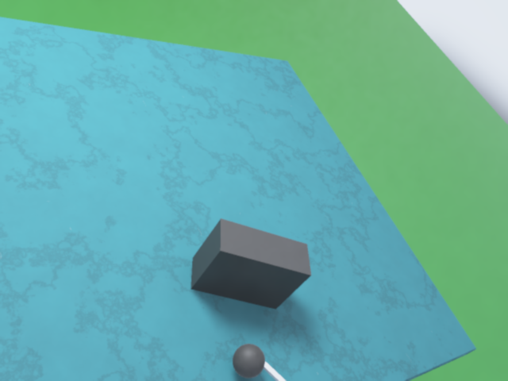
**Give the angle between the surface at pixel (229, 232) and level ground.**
About 0 degrees.

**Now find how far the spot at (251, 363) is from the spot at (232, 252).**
About 0.161 meters.

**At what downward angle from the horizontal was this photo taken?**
About 40 degrees.

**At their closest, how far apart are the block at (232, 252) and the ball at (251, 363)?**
About 0.090 meters.

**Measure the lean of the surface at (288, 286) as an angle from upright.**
About 0 degrees.

